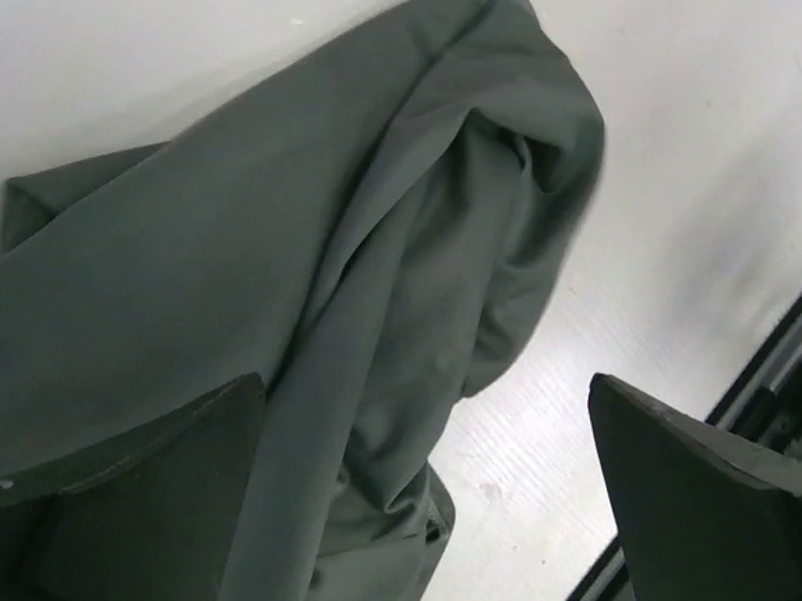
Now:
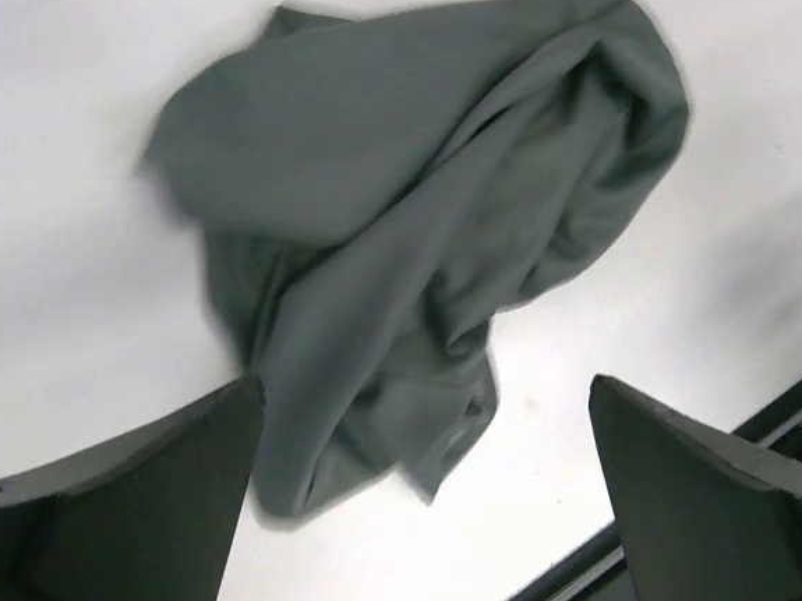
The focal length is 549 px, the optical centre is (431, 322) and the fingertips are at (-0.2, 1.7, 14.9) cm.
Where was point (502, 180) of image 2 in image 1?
[400, 305]
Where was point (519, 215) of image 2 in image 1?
[433, 342]
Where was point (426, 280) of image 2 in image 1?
[343, 448]
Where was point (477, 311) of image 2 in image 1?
[412, 461]
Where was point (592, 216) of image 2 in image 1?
[515, 298]
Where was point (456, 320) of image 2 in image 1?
[389, 478]
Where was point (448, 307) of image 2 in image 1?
[376, 466]
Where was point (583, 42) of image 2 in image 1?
[453, 116]
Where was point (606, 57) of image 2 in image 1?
[488, 117]
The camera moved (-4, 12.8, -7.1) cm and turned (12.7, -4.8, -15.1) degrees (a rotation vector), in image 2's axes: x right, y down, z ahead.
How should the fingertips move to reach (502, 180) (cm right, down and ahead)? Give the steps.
In image 1: (400, 305)
Lens distortion: small
With the camera's turn undone = (400, 305) rotated by (-12.7, 4.8, 15.1) degrees = (435, 425)
Disparity in y = 425 - 180 = 245 px
Pixels from centre = 425 - 322 = 103 px
Depth = (focal length × move down - pixels from centre × move ahead) / disparity = (549 × 12.8 - 103 × (-7.1)) / 245 = (7027.2 - (-731.3)) / 245 = 7758.5 / 245 = 31.7 cm
Right of the camera = (x - centre x) × depth / focal length = (502 - 431) × 31.7 / 549 = 4.1 cm
Down from the camera = (y - centre y) × depth / focal length = (180 - 322) × 31.7 / 549 = -8.2 cm
Offset = (right, down, depth) - fingertips = (4.1, -8.2, 31.7) - (-0.2, 1.7, 14.9) = (4.3, -9.9, 16.8) cm
Between the fingers? no
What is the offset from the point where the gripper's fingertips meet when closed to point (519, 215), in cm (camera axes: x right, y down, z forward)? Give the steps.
In image 1: (433, 342)
Lens distortion: small
With the camera's turn undone = (433, 342) rotated by (-12.7, 4.8, 15.1) degrees = (458, 472)
Disparity in y = 472 - 215 = 257 px
Pixels from centre = 472 - 322 = 150 px
Depth = (focal length × move down - pixels from centre × move ahead) / disparity = (549 × 12.8 - 150 × (-7.1)) / 257 = (7027.2 - (-1065)) / 257 = 8092.2 / 257 = 31.5 cm
Right of the camera = (x - centre x) × depth / focal length = (519 - 431) × 31.5 / 549 = 5.0 cm
Down from the camera = (y - centre y) × depth / focal length = (215 - 322) × 31.5 / 549 = -6.1 cm
Offset = (right, down, depth) - fingertips = (5.0, -6.1, 31.5) - (-0.2, 1.7, 14.9) = (5.2, -7.8, 16.6) cm
Between the fingers? no
